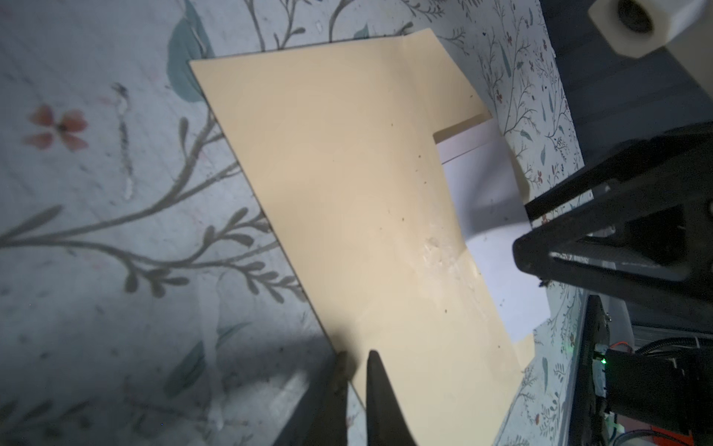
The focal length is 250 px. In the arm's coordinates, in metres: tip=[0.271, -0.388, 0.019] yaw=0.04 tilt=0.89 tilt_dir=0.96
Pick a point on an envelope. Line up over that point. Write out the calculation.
Envelope: at (335, 118)
Going straight down, the gripper lands at: (346, 364)
Offset right in the image ≈ -0.009 m
Offset up in the image ≈ 0.094 m
Image right, in the arm's axes = (cos(yaw), sin(yaw)) = (cos(0.04), sin(0.04)) = (0.999, 0.040)
Image up, in the arm's axes = (-sin(yaw), cos(yaw)) = (-0.040, 0.999)
Move = offset right × image right + offset up × image up = -0.009 × (0.999, 0.040) + 0.094 × (-0.040, 0.999) = (-0.013, 0.094) m
Target = tip + move = (0.271, -0.388) + (-0.013, 0.094) = (0.258, -0.294) m
Length of the move = √((-0.013)² + 0.094²) = 0.095 m
Lined up before the move (within 0.02 m)? 0.095 ≥ 0.02, so no
